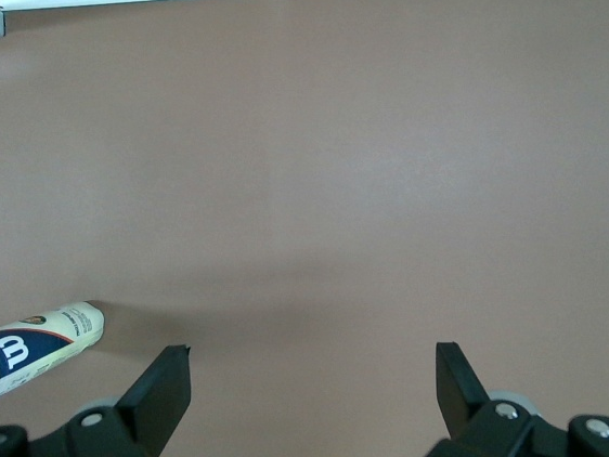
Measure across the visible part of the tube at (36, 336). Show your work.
Physical span ≈ 6.8 cm
Edges: (27, 319), (53, 367)
Span in the image = √((53 − 27)² + (367 − 319)²) = 55 px
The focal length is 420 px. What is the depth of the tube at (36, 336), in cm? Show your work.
Distance = focal length × physical span / span in the image = 420 × 6.8 / 55 = 51.9 cm
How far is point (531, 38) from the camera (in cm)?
64.3
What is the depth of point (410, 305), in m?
0.636
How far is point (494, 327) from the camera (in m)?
0.633
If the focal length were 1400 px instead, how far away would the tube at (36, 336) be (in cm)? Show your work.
Distance = focal length × physical span / span in the image = 1400 × 6.8 / 55 = 173.1 cm
